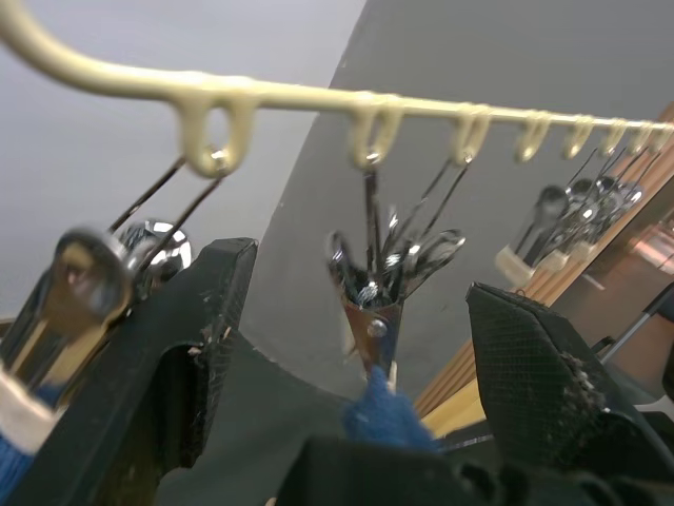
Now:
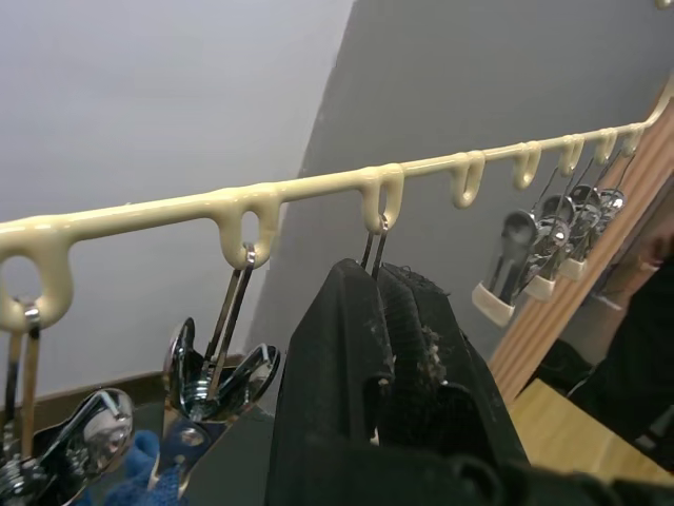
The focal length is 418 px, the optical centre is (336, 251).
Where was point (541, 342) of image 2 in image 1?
hidden
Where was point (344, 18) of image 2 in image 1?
out of view
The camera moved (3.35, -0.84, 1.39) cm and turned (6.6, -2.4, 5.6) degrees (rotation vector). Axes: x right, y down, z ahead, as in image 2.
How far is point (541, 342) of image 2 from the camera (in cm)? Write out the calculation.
Same point in image 1: hidden, so can't triangulate
Depth by eye: about 63.1 cm
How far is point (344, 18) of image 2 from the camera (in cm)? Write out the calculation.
Same point in image 1: out of view, so can't triangulate
Depth by eye: about 81.1 cm
